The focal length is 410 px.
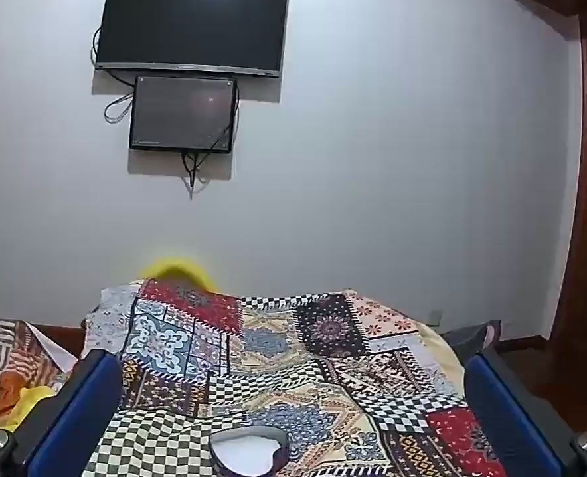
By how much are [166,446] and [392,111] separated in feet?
5.258

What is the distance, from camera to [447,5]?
5.430 ft

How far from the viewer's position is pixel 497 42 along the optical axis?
1744mm

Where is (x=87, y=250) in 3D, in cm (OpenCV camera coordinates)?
(-85.2, 4.8, 154.3)

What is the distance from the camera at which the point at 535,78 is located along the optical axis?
1829mm

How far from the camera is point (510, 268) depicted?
2012mm

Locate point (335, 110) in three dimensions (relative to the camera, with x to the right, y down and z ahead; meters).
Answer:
(0.177, -0.536, 1.651)

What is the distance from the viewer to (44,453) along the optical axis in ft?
0.218

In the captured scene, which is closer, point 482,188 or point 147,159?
point 147,159

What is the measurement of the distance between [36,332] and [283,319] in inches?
27.27

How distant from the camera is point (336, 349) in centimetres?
90.8

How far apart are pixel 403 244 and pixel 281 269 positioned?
0.576 metres

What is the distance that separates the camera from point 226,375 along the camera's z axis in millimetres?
745

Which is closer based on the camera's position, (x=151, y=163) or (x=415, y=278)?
(x=151, y=163)

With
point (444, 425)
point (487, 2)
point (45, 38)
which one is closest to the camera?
point (444, 425)

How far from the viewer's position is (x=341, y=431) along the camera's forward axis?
496 mm

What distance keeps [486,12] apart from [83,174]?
206.6cm

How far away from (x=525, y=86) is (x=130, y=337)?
215.5 cm

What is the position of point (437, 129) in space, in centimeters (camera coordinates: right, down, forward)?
(66.5, -50.5, 176.2)

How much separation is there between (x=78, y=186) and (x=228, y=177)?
0.630m

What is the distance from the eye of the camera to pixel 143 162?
1.531 m

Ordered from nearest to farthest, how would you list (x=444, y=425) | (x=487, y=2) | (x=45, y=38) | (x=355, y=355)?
(x=444, y=425), (x=355, y=355), (x=45, y=38), (x=487, y=2)

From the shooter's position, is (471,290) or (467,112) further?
(471,290)
